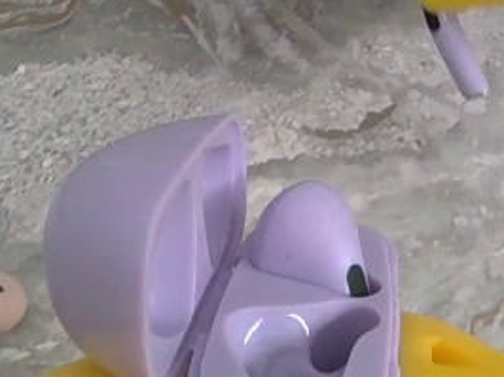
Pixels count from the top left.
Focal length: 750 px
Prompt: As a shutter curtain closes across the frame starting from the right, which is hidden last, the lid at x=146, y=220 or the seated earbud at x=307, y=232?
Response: the lid

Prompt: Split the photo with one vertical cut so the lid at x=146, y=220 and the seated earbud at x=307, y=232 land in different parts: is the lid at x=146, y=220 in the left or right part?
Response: left

